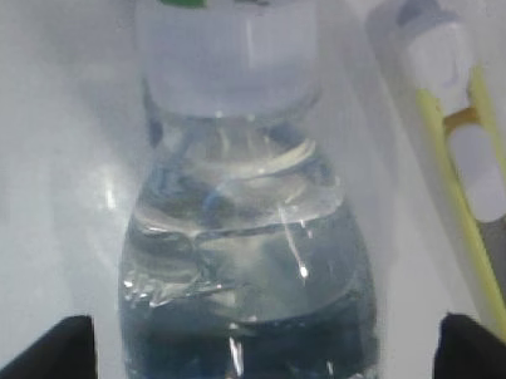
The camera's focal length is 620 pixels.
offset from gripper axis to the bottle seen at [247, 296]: left 0.4 cm, then up 0.5 cm
